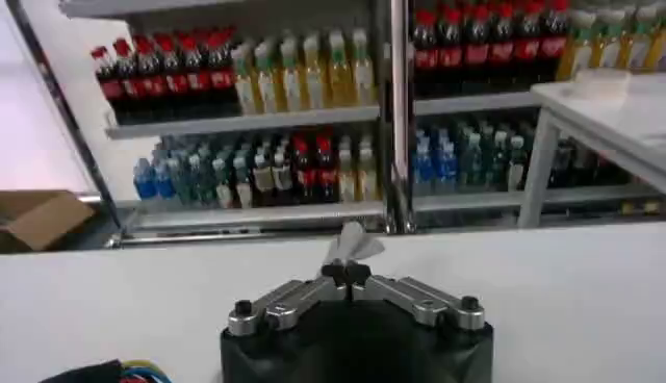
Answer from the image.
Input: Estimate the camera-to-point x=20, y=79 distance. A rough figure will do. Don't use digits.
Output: One hundred sixty-eight centimetres.
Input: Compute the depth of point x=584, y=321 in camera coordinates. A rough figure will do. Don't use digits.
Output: Twenty-six centimetres.
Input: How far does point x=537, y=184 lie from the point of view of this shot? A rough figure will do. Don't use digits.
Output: Ninety-four centimetres.
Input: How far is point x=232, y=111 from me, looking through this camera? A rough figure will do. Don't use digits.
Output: One hundred nine centimetres.
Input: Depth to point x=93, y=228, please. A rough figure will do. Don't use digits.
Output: One hundred eighty-eight centimetres.
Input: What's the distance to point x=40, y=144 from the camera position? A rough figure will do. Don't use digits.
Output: One hundred eighty-five centimetres.
